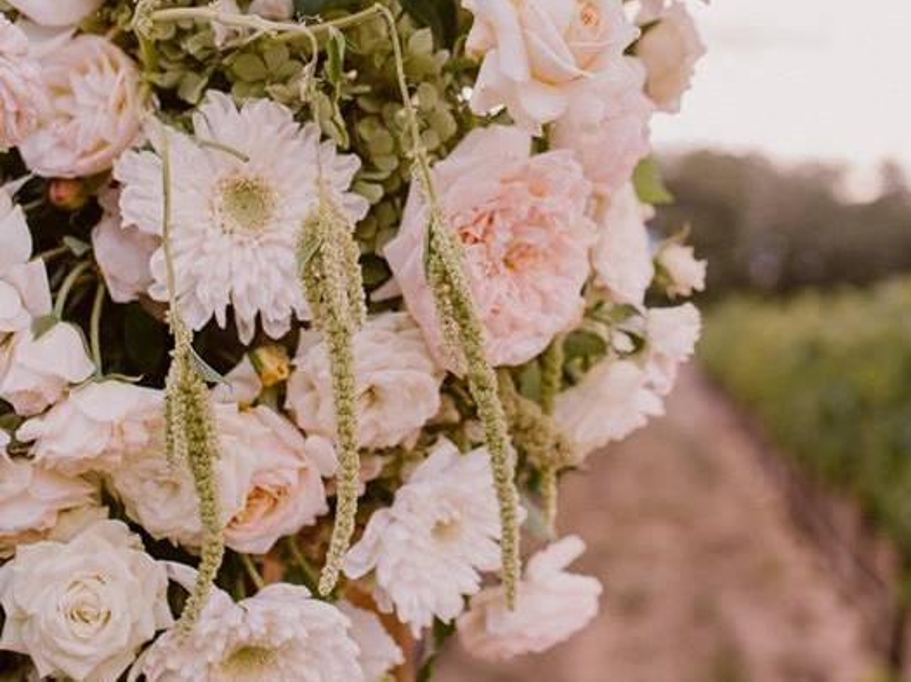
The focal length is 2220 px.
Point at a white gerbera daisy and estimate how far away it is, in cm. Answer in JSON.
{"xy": [235, 210], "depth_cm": 95.3}
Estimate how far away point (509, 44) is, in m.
0.921
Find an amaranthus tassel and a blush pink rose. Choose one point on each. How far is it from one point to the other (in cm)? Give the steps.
Amaranthus tassel: at (462, 334), depth ≈ 88.9 cm
Blush pink rose: at (504, 243), depth ≈ 97.5 cm
Offset in the image plane ≈ 4.1 cm
Depth offset = 97.5 - 88.9 = 8.6 cm
Straight-line distance = sqrt(offset in the image plane^2 + depth offset^2) = sqrt(4.1^2 + 8.6^2) = 9.5 cm
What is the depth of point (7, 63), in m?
0.943
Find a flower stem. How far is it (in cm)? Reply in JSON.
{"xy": [98, 328], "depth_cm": 99.9}
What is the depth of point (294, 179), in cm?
95.6
